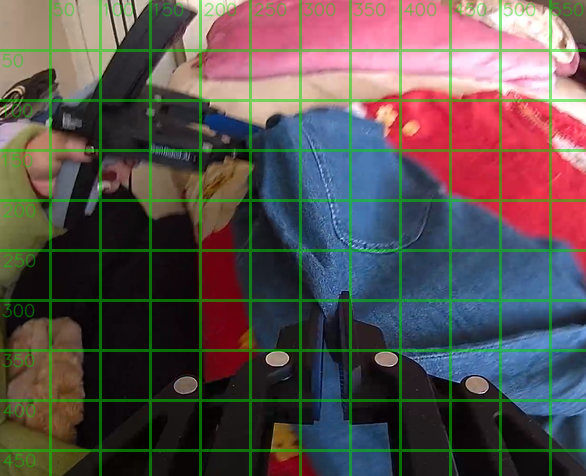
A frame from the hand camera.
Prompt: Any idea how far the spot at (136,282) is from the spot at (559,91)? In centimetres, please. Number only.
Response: 123.5

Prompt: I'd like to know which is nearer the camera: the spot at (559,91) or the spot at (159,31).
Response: spot at (159,31)

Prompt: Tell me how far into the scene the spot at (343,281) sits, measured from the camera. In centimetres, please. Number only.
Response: 14.0

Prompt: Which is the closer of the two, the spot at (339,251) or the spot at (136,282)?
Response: spot at (339,251)

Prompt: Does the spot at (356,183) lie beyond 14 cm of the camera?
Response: Yes.

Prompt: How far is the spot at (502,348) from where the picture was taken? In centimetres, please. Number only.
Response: 10.7

